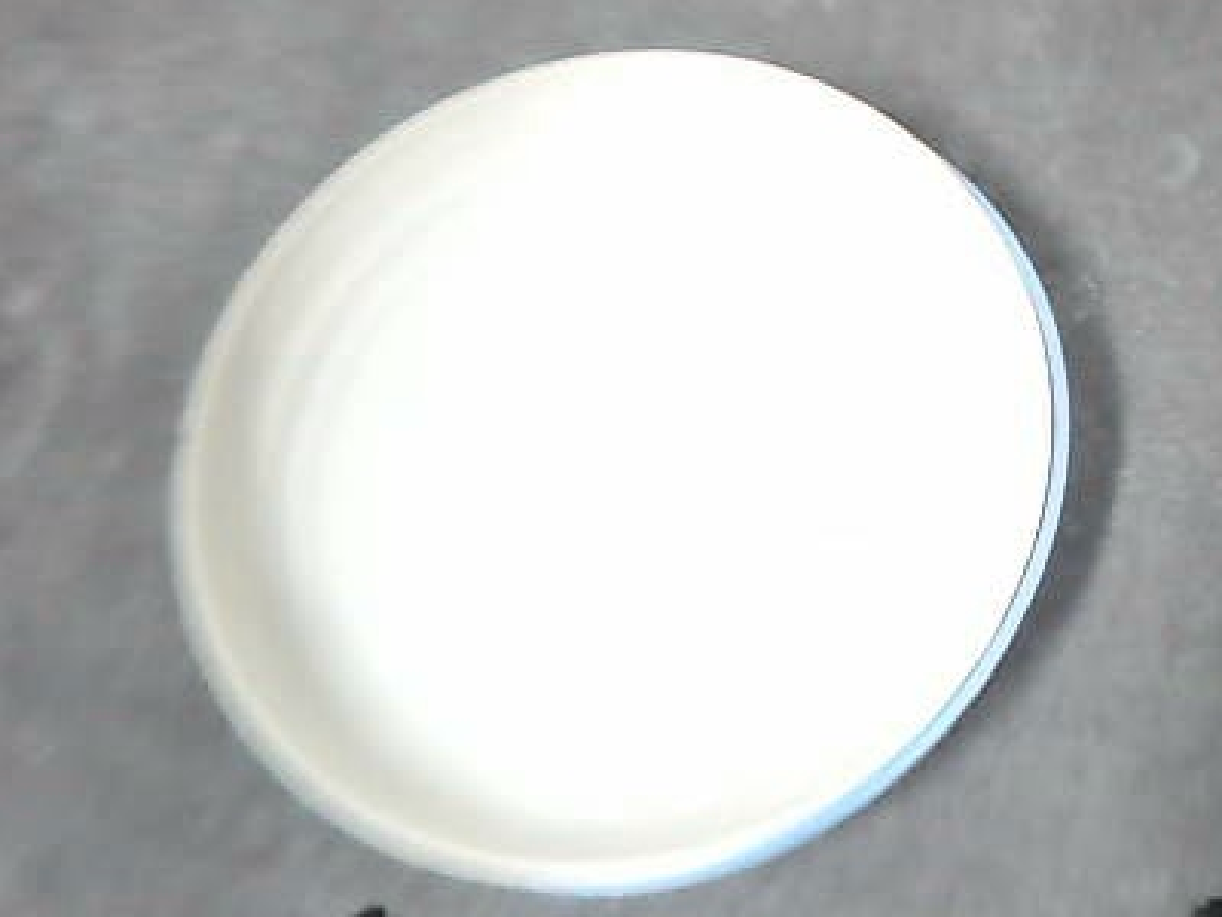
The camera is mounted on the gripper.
how wide the white plate at pixel column 618, row 475 is? [centimetres] 21.1cm, roughly.
